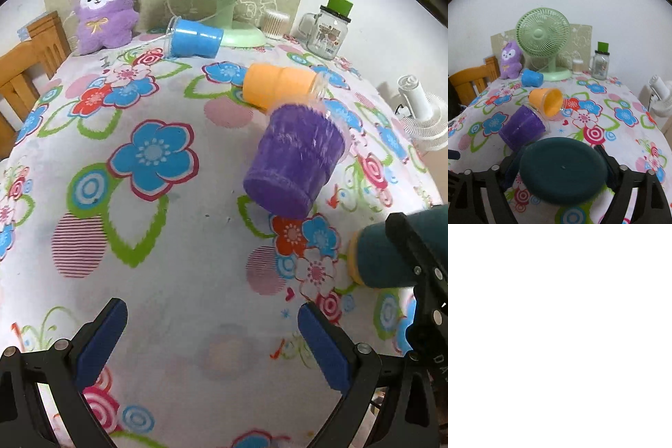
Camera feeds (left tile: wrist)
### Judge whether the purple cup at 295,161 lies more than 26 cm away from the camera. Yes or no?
no

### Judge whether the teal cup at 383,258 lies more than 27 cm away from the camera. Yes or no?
no

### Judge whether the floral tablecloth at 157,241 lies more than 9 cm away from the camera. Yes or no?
yes

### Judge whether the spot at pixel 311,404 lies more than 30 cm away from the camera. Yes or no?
no

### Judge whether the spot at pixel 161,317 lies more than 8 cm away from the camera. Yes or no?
yes

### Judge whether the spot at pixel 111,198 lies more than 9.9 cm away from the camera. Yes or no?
yes

